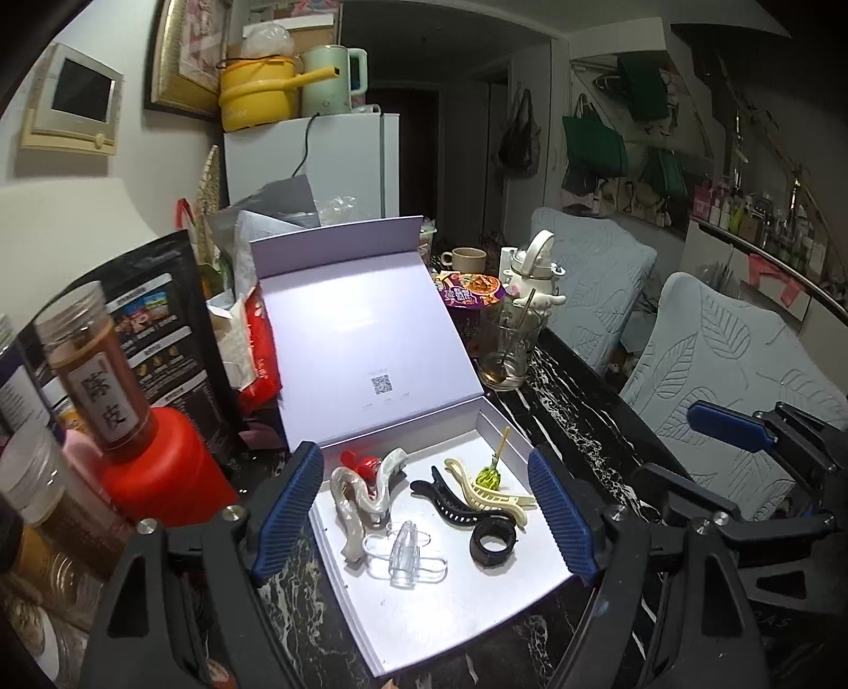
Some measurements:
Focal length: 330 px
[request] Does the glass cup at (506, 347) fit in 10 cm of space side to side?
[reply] Yep
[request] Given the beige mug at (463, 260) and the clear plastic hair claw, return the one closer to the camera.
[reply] The clear plastic hair claw
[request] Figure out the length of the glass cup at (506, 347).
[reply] ~13.2 cm
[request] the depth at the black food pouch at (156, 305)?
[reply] ~22.0 cm
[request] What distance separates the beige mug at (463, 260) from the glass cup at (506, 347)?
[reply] ~41.0 cm
